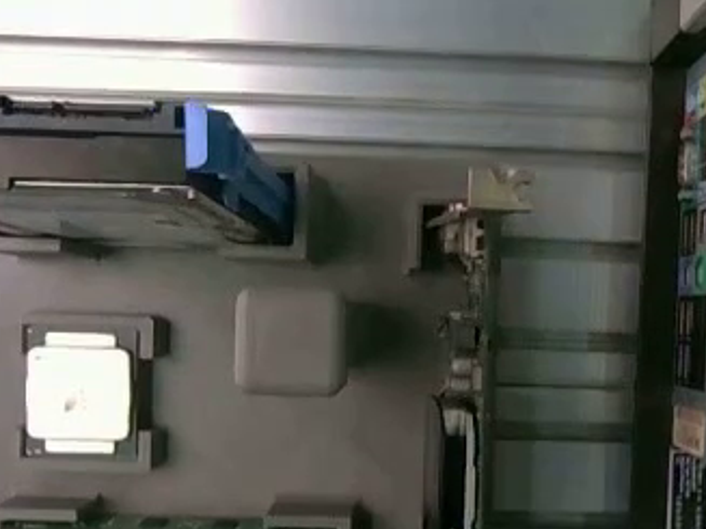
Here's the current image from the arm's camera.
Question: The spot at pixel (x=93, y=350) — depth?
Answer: 14.1 inches

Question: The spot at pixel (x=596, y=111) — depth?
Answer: 14.6 inches

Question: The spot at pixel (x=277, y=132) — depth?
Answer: 15.0 inches

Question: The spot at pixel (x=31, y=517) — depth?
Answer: 13.7 inches

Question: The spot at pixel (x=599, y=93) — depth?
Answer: 14.6 inches

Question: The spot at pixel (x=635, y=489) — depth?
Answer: 13.6 inches

